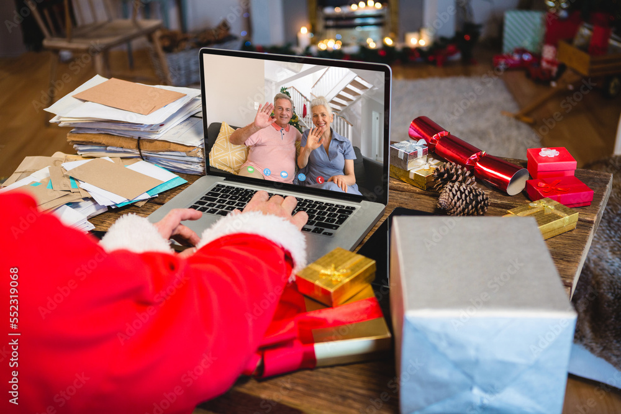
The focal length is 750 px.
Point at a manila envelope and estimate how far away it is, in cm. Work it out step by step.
Location: (129, 96)
Endpoints: (73, 95), (185, 95)
Size in pixels = 185 - 73 = 112 px
Real size: about 22.7 cm
Depth = focal length * real size / size in pixels = 750 * 22.7 / 112 = 152.0 cm
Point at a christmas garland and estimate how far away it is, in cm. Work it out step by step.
Location: (392, 51)
Endpoints: (241, 49), (472, 47)
Size in pixels = sqrt((472 - 241)^2 + (49 - 47)^2) = 231 px
Real size: about 124.4 cm
Depth = focal length * real size / size in pixels = 750 * 124.4 / 231 = 403.9 cm
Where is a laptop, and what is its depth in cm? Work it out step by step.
Location: (303, 85)
Endpoints: (202, 102), (387, 174)
Size in pixels = sqrt((387 - 202)^2 + (174 - 102)^2) = 199 px
Real size: about 34.6 cm
Depth = focal length * real size / size in pixels = 750 * 34.6 / 199 = 130.4 cm
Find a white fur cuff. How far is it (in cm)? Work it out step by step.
Location: (262, 229)
Endpoints: (215, 223), (305, 243)
Size in pixels = sqrt((305 - 215)^2 + (243 - 223)^2) = 92 px
Real size: about 13.5 cm
Depth = focal length * real size / size in pixels = 750 * 13.5 / 92 = 110.1 cm
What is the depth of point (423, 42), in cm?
417.3
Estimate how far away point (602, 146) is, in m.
2.911
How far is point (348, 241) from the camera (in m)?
1.226
